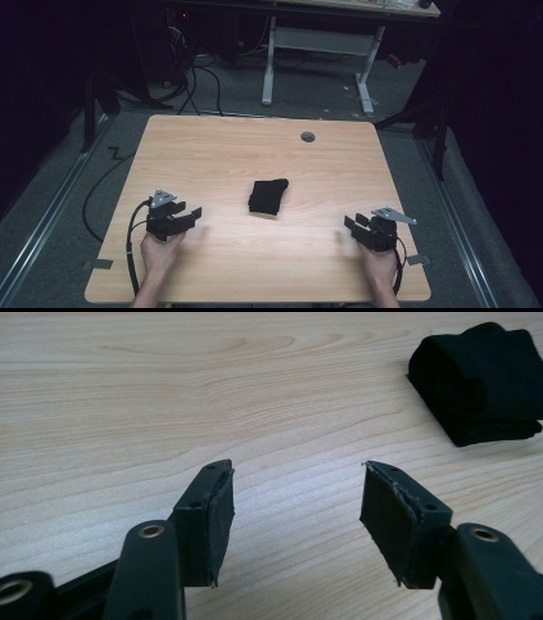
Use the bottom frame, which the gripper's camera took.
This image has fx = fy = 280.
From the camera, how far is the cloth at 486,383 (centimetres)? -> That's 17.7 centimetres.
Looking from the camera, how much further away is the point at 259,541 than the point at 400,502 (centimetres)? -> 5.5 centimetres.
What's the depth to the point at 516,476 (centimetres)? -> Around 19.1 centimetres.
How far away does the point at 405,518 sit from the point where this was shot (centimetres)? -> Roughly 7.4 centimetres from the viewpoint.
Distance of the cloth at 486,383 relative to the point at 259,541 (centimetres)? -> That's roughly 17.5 centimetres.
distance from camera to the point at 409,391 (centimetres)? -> About 22.2 centimetres from the camera.
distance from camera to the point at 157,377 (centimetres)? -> Around 17.7 centimetres.
